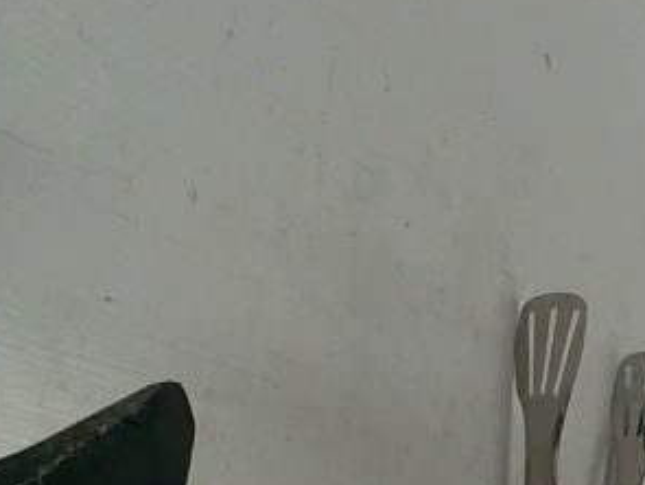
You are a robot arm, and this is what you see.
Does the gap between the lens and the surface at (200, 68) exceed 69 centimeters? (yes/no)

no

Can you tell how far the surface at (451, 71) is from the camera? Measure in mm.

approx. 439 millimeters

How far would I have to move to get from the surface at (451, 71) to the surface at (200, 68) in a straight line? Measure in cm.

approx. 15.0 centimeters

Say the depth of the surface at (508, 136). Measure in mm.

approx. 463 millimeters

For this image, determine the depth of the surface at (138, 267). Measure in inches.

approx. 12.3 inches

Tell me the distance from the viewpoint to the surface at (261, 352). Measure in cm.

approx. 33.9 centimeters

